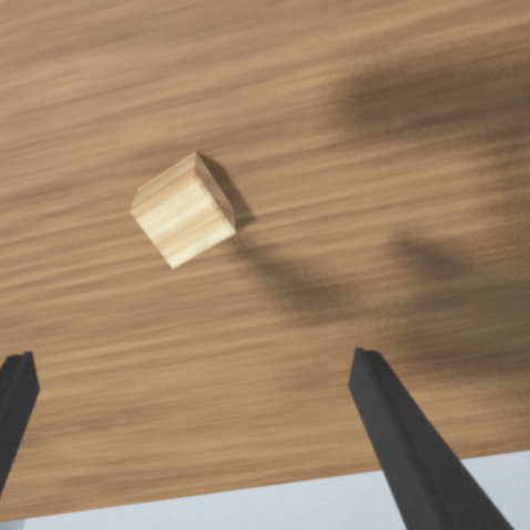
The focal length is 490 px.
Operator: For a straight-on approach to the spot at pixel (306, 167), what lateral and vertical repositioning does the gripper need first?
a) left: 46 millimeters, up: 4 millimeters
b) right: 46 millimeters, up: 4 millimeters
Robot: b)
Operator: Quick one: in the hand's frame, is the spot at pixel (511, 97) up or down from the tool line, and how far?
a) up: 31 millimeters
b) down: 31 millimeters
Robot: a)
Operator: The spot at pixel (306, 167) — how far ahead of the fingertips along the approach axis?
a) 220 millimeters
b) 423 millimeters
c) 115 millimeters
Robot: c)
